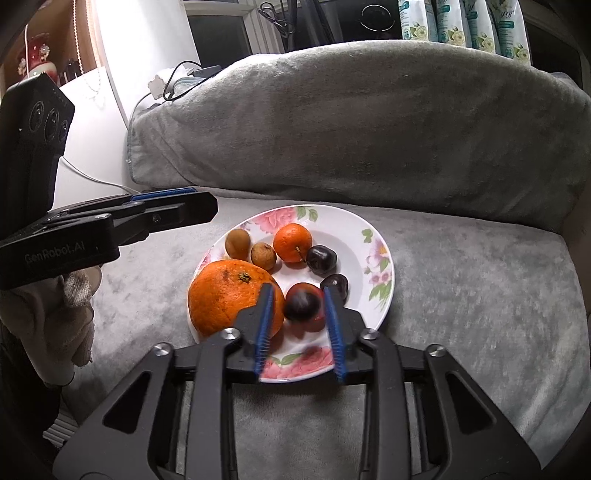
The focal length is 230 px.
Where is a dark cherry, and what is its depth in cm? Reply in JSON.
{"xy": [321, 259], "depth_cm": 19.3}
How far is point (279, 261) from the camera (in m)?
0.229
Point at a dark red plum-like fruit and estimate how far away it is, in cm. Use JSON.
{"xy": [303, 304], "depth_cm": 14.6}
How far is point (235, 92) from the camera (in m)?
0.238
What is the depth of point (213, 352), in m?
0.065
